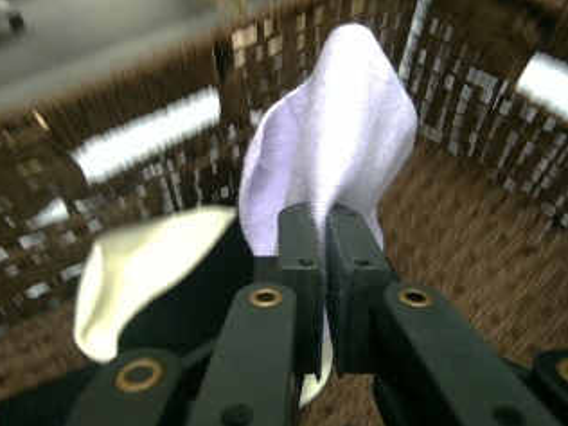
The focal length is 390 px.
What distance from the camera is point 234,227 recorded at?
21.7cm

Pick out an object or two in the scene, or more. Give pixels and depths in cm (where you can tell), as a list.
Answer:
- cream cloth (133, 268): 20.3 cm
- lilac cloth (329, 155)

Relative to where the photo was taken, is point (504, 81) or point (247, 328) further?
point (504, 81)

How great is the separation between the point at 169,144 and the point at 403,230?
150 mm

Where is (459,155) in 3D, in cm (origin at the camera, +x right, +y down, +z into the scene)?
(12.6, -4.1, 28.2)

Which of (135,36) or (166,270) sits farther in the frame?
(135,36)

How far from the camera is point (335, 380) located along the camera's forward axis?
7.62 inches

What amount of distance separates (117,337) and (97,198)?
0.067m

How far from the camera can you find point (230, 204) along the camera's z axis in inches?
10.02

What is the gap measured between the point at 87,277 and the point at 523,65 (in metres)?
0.260

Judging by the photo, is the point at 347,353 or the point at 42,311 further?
the point at 42,311

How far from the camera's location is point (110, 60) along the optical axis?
1377 millimetres

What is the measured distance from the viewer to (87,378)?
175 millimetres

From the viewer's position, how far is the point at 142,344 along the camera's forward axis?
172 mm

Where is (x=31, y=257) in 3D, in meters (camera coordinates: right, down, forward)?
(-0.123, 0.022, 0.186)

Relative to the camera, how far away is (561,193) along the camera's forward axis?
238 mm

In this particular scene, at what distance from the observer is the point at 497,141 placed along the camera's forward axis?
0.833 ft

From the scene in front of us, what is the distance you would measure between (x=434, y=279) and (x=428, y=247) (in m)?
0.022
